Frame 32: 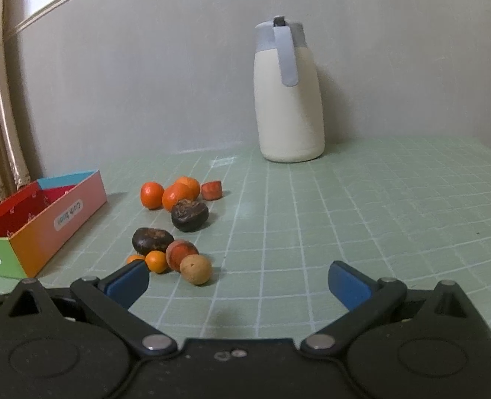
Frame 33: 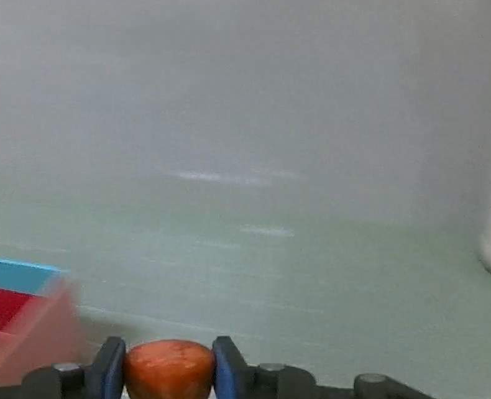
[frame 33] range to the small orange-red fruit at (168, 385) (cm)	10.8
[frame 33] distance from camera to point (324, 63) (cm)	41.0
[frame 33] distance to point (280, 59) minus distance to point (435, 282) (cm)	9.1
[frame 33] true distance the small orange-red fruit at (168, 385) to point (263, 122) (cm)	35.8
